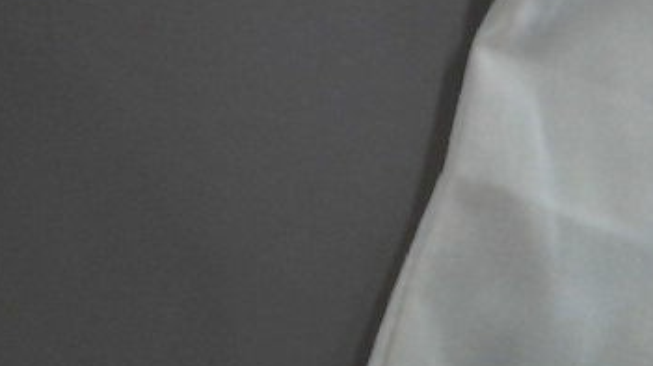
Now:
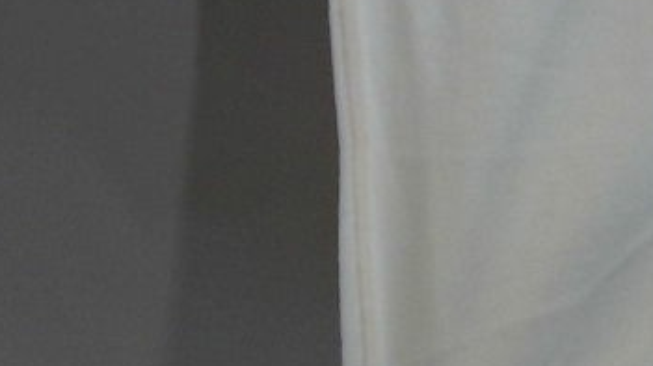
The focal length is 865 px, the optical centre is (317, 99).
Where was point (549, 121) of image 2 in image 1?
out of view
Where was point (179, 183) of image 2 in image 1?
out of view
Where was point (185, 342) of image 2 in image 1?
out of view
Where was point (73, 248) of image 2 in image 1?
out of view
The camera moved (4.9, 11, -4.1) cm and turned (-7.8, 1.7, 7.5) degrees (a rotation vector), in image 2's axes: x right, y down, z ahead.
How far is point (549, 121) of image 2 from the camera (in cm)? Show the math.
In image 1: out of view, so can't triangulate
Depth ≈ 21.0 cm
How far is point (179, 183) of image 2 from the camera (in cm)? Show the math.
In image 1: out of view, so can't triangulate
Depth ≈ 21.6 cm
